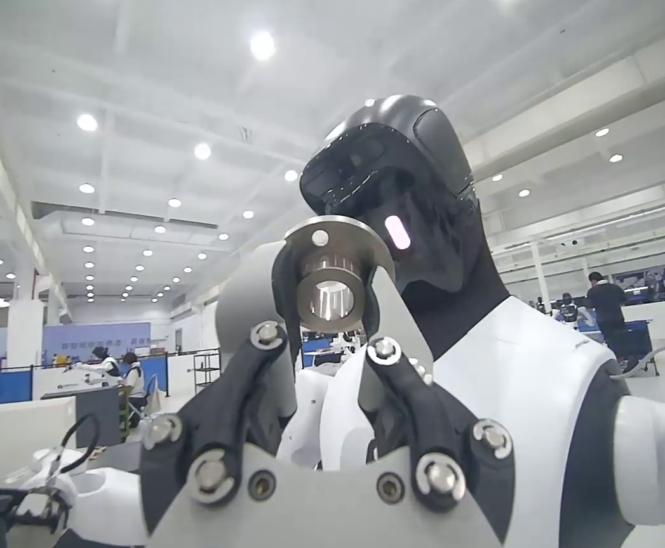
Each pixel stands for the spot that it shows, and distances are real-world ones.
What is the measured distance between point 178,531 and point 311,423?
43.9 cm

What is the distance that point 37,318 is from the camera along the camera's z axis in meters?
5.614

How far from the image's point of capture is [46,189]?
476.0 cm

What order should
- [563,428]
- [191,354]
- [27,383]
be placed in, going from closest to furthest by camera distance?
[563,428]
[27,383]
[191,354]

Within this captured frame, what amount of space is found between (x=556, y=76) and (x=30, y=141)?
267.54 inches

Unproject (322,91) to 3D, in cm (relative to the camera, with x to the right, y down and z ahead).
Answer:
(-12.1, -218.2, 358.5)

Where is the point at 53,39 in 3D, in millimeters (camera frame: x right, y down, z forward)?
(-2718, -2293, 2622)

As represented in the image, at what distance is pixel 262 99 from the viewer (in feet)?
11.850

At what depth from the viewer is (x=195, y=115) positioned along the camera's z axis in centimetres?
371.6

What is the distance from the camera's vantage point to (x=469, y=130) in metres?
4.362

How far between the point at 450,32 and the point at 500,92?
1207 millimetres

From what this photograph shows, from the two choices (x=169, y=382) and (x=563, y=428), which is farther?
(x=169, y=382)

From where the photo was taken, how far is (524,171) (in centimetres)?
474.4

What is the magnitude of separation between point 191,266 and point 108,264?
182.4 cm

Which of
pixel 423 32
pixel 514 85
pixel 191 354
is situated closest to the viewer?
pixel 423 32

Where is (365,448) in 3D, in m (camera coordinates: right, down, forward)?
(0.030, 0.158, 0.272)

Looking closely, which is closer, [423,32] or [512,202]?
[423,32]

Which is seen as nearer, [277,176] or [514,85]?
[514,85]

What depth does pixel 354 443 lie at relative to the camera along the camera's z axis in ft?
0.937

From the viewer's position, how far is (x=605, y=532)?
0.190 m

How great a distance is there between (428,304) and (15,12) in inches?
170.16

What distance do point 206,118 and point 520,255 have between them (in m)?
5.879

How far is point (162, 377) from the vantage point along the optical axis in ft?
17.572
